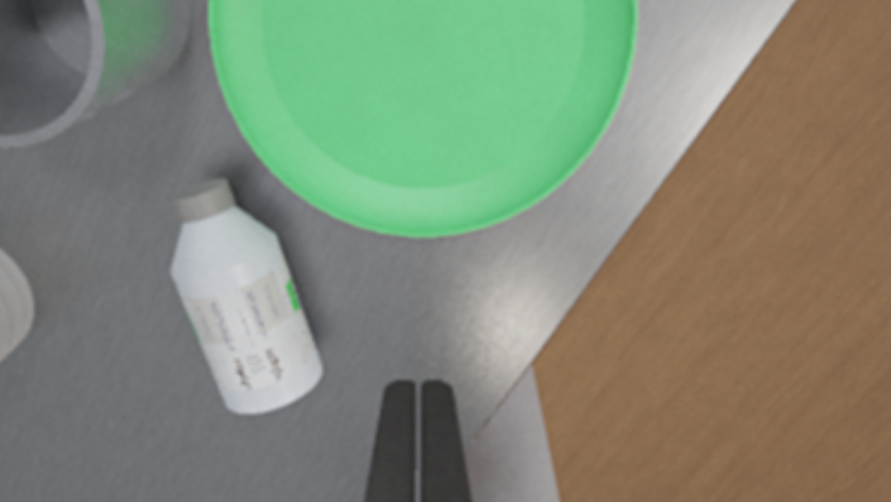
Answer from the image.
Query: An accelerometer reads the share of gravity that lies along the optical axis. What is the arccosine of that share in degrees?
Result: 21
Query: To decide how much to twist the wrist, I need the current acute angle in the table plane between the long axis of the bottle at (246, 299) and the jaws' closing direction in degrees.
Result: 75
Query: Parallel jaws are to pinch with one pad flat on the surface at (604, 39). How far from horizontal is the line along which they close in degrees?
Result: 65
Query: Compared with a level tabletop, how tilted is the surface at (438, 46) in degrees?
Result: 0
